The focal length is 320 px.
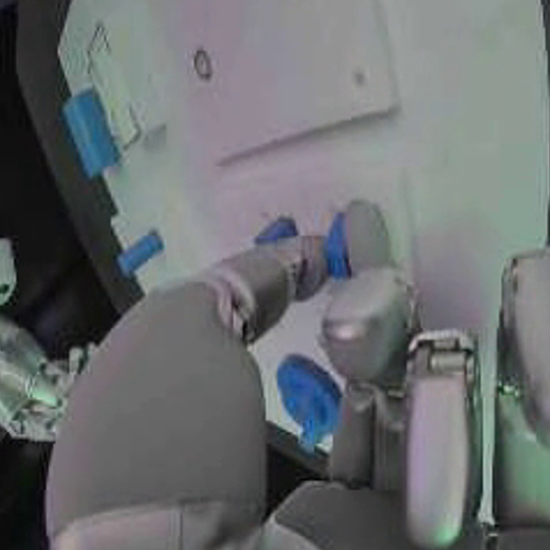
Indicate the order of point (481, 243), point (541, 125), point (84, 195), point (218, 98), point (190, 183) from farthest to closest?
point (84, 195) → point (190, 183) → point (218, 98) → point (481, 243) → point (541, 125)

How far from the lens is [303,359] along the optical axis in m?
0.211

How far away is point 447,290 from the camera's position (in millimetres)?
115

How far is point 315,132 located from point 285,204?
3.4 cm

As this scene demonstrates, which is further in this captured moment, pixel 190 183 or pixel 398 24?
pixel 190 183

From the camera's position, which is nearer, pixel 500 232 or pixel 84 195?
pixel 500 232

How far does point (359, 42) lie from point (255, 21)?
0.046 m

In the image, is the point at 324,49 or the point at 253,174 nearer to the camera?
the point at 324,49

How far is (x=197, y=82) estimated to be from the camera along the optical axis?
0.147 m

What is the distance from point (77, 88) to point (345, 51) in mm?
302

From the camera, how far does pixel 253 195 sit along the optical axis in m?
0.165

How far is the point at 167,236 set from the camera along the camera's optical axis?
0.261 meters

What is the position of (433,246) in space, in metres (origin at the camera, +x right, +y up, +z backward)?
(0.062, 0.010, -0.111)

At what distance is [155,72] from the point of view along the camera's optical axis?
0.565 ft

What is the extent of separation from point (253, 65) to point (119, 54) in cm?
10.9

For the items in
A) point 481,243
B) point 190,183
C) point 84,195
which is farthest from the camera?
point 84,195

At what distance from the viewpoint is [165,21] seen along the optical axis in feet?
0.476

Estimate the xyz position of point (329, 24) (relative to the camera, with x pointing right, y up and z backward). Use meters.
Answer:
(0.016, 0.070, -0.094)

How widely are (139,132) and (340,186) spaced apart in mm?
136

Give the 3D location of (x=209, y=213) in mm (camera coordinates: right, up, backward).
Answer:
(-44, 32, -203)

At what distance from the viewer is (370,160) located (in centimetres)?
11.3

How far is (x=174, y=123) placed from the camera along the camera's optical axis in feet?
0.615

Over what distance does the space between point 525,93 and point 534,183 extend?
0.078 ft
